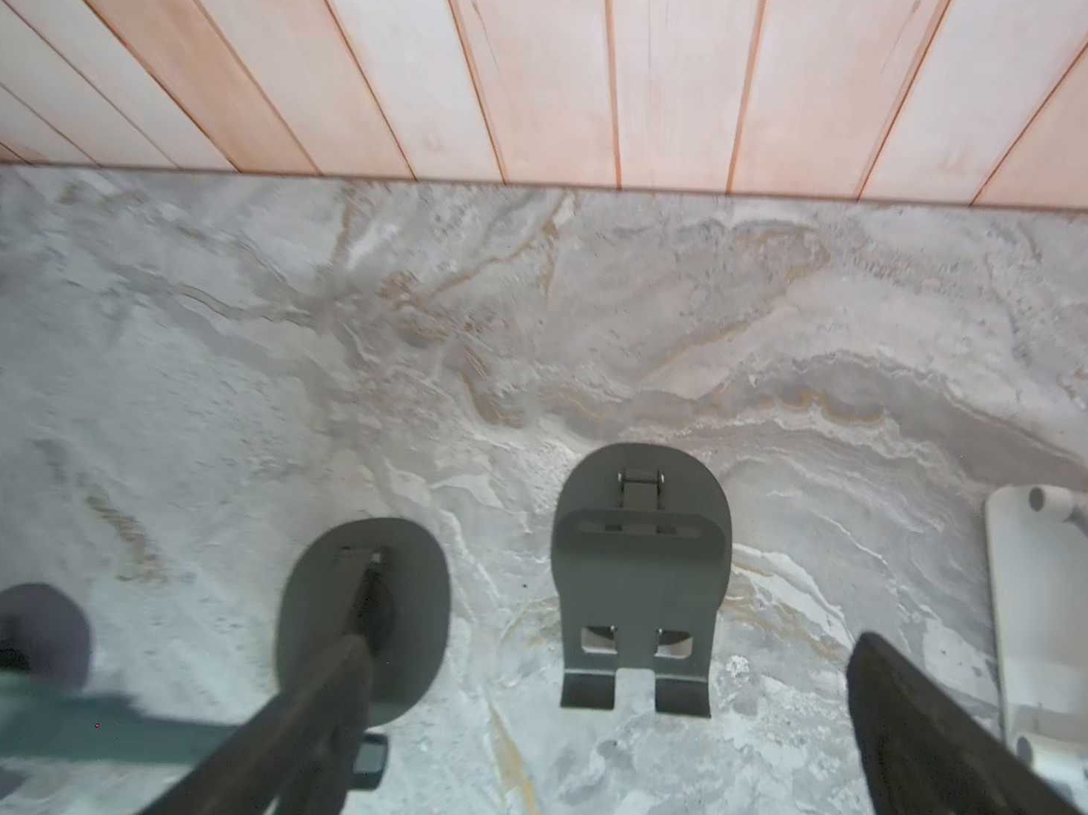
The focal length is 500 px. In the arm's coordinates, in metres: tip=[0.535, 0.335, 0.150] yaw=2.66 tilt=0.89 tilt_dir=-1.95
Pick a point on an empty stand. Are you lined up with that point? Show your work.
Empty stand: at (639, 559)
Going straight down, the gripper lands at: (633, 636)
Error right in the picture ≈ 0.004 m
Error up in the picture ≈ 0.024 m
Picture right, in the arm's axes = (cos(yaw), sin(yaw)) = (cos(2.66), sin(2.66)) = (-0.886, 0.463)
Picture up, in the arm's axes = (-sin(yaw), cos(yaw)) = (-0.463, -0.886)
Move = error right × picture right + error up × picture up = 0.004 × (-0.886, 0.463) + 0.024 × (-0.463, -0.886) = (-0.015, -0.019) m
New position = tip + move = (0.535, 0.335) + (-0.015, -0.019) = (0.520, 0.316) m
Distance to move = √((-0.015)² + (-0.019)²) = 0.024 m
Lined up (within 0.02 m)? 0.024 ≥ 0.02, so no
